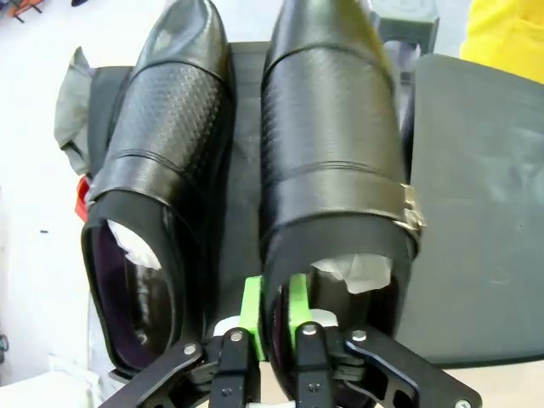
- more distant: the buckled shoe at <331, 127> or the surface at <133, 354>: surface at <133, 354>
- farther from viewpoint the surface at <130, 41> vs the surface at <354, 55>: surface at <130, 41>
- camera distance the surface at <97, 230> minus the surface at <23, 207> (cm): -130
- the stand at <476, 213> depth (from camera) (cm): 20
